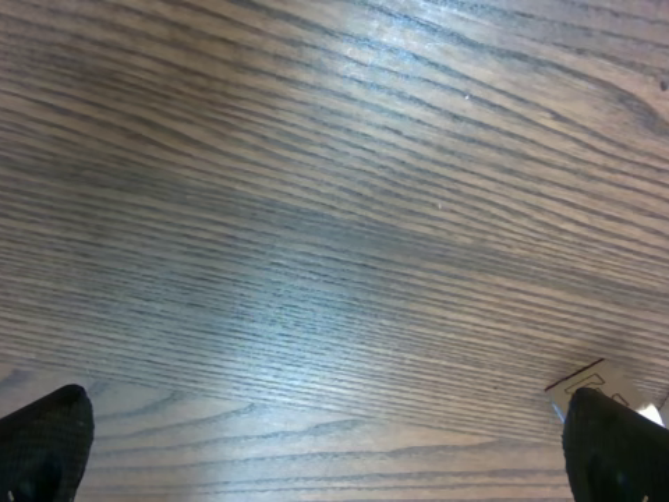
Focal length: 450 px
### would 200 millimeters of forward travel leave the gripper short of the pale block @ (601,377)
No

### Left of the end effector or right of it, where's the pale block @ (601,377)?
right

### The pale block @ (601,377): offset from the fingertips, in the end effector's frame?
Right: 123 millimeters; down: 63 millimeters; forward: 82 millimeters

